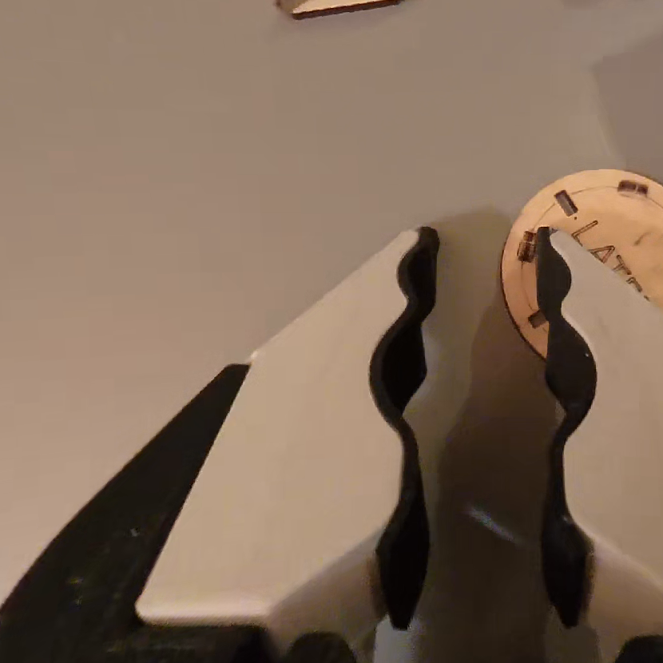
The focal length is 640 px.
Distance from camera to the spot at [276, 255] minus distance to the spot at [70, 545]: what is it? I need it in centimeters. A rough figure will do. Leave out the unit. 8
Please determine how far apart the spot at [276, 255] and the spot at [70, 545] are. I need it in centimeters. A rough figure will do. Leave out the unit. 9
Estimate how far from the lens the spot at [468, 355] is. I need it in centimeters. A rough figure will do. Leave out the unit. 15
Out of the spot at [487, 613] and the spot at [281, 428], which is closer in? spot at [281, 428]
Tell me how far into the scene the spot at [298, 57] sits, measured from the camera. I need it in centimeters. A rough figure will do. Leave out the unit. 16
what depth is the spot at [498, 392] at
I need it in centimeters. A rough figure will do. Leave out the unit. 14
